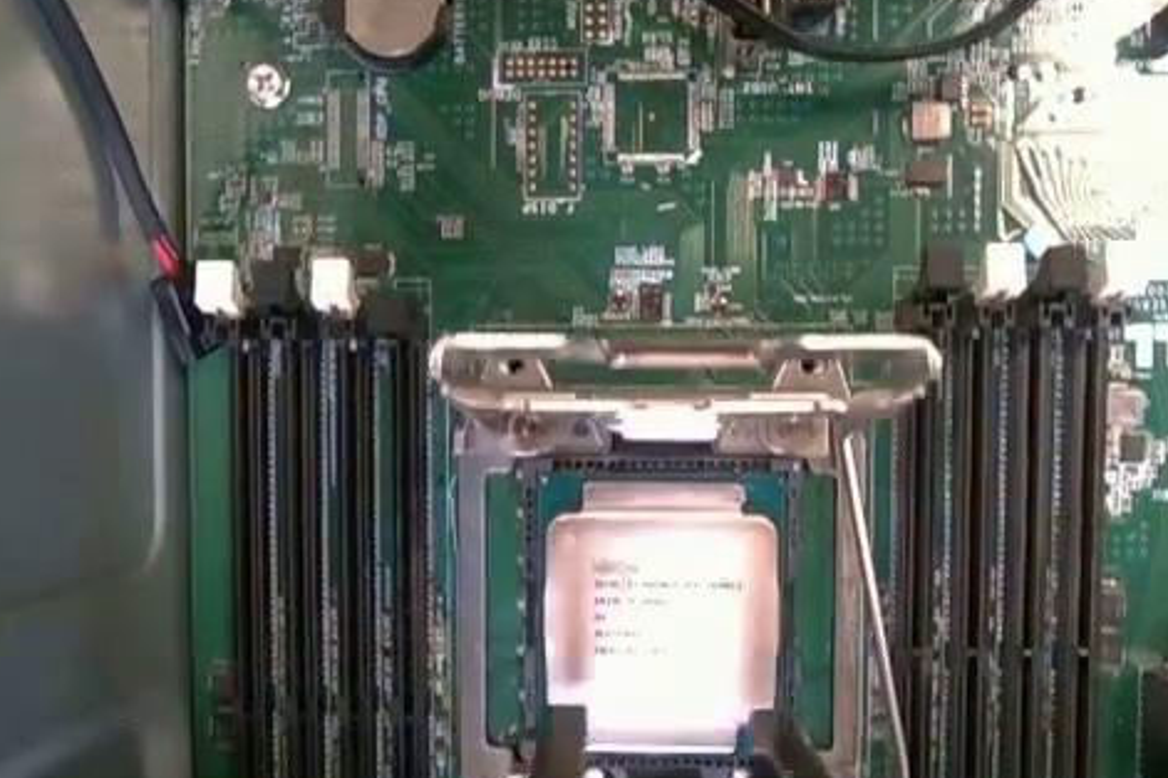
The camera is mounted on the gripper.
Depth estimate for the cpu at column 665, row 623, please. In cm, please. approx. 17.9 centimeters
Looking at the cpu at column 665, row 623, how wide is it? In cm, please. approx. 4.3 centimeters
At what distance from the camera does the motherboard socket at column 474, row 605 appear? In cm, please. approx. 18.6 centimeters
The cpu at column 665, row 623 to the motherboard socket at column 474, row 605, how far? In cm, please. approx. 3.7 centimeters
